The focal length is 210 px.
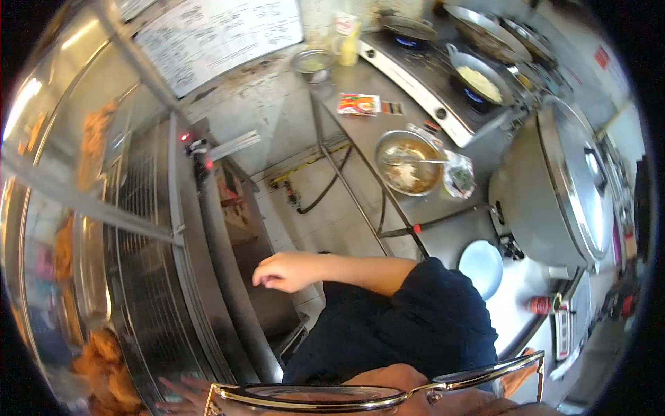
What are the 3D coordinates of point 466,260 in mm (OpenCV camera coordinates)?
(421, 150, 522)

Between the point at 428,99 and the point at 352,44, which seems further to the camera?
the point at 352,44

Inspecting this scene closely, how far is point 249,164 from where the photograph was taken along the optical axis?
3.953 feet

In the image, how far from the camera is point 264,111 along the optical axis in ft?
3.217

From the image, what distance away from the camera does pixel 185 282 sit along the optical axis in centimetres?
42.0

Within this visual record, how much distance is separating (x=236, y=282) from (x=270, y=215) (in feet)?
2.908

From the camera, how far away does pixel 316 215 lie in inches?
55.34

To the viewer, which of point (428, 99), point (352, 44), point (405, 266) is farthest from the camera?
point (352, 44)

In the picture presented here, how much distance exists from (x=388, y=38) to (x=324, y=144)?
2.747 feet

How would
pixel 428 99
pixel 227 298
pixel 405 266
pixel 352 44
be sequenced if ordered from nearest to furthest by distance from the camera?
pixel 405 266
pixel 227 298
pixel 428 99
pixel 352 44

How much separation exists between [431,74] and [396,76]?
14.3 cm

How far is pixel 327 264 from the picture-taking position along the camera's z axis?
35.2 centimetres

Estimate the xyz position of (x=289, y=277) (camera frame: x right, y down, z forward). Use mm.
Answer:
(-59, 112, 340)

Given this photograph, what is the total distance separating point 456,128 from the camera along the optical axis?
0.595 meters

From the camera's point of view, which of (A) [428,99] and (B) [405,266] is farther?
(A) [428,99]

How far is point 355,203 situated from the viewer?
1.318 metres

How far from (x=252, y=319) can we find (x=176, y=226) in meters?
0.332

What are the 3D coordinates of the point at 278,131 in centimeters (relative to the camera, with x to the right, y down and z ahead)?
(-26.4, -44.5, 115.0)

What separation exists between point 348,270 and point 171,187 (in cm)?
51.6

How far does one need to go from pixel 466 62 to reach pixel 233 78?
92.8 centimetres

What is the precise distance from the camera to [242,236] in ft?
3.240

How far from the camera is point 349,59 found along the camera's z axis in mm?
777

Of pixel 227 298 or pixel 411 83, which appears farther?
pixel 411 83
